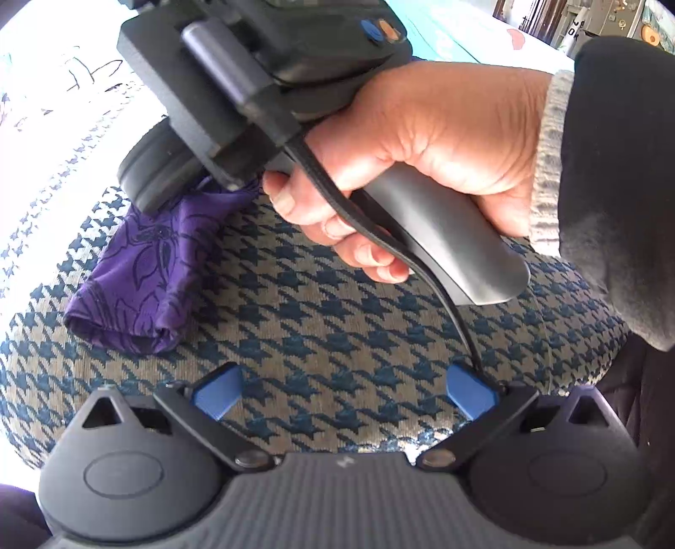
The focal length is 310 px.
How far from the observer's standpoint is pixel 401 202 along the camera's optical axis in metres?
0.113

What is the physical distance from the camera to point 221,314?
0.160 meters

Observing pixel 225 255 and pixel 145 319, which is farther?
pixel 225 255

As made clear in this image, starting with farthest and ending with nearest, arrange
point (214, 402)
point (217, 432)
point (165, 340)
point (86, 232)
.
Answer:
point (86, 232) > point (165, 340) > point (214, 402) > point (217, 432)

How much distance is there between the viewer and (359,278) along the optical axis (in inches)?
7.38

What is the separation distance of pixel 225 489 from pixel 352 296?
138 millimetres

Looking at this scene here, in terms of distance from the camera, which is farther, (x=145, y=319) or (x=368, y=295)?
(x=368, y=295)

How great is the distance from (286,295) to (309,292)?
1.3 cm

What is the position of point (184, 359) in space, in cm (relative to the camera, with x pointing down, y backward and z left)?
(3.5, -14.2, 8.1)

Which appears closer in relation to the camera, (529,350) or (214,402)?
(214,402)

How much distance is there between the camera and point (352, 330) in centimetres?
16.8

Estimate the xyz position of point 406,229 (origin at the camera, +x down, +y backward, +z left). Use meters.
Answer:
(-0.024, -0.118, -0.024)

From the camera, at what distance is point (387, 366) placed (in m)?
0.161

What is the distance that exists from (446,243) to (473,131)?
4.5cm

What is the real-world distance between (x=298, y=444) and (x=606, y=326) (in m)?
0.268

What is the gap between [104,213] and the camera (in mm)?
183

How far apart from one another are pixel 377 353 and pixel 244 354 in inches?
2.72

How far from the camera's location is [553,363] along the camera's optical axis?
7.08 inches

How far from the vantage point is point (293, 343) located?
0.522ft

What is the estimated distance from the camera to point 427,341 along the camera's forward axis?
0.564 feet

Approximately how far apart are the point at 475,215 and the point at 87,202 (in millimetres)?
275

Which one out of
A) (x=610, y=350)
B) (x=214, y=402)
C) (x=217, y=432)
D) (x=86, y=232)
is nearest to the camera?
(x=217, y=432)

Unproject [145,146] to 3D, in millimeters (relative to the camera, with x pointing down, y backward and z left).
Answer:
(-47, -81, 66)
